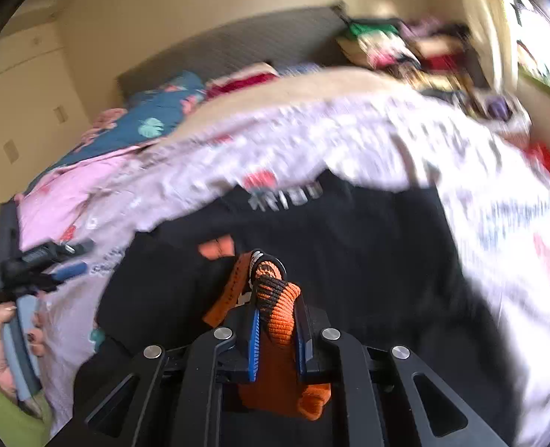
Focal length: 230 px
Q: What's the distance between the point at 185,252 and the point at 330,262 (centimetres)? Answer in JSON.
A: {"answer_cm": 16.4}
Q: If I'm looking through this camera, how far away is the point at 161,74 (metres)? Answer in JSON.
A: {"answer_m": 1.532}
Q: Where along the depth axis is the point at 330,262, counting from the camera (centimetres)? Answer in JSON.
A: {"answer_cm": 21.0}
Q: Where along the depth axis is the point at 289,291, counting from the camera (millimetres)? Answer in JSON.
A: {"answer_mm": 103}
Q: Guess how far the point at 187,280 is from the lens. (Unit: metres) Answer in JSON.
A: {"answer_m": 0.216}
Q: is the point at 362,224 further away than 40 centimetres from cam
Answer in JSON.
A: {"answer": false}
